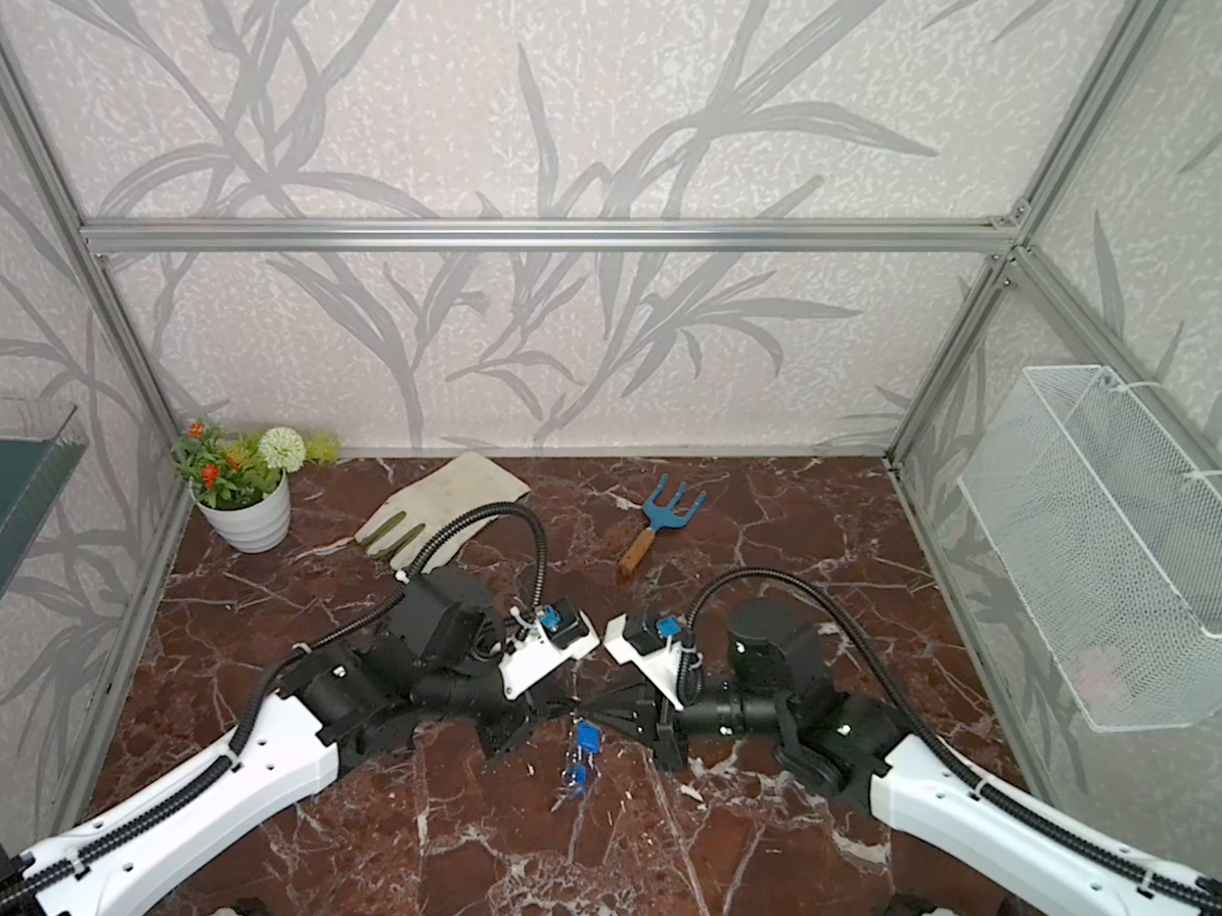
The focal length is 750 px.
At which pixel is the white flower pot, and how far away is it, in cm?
(259, 527), 105.9 cm
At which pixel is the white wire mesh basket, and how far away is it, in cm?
(1161, 602), 64.0 cm
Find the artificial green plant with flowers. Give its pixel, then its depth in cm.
(236, 467), 99.7 cm
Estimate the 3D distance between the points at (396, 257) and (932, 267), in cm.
73.4
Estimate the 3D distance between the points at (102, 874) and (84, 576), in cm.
69.5
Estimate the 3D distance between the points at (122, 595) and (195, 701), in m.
0.25
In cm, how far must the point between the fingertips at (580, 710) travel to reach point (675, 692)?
11.6
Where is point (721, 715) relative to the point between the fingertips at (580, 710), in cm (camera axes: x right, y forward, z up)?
11.5, -7.6, 1.5
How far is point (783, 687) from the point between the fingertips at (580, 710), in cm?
20.2
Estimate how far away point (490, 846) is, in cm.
84.6
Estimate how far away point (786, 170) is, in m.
0.93
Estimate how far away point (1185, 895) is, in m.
0.43
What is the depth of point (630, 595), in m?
1.06
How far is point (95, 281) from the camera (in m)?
0.99
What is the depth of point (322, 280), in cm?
104.2
